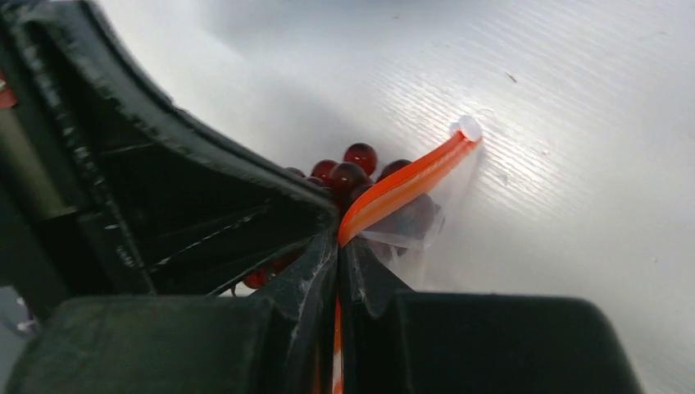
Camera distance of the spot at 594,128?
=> 0.198 meters
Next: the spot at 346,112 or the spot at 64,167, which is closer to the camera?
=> The spot at 64,167
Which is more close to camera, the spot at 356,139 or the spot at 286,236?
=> The spot at 286,236
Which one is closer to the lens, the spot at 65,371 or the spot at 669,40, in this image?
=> The spot at 65,371
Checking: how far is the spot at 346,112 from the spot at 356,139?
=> 0.022 meters
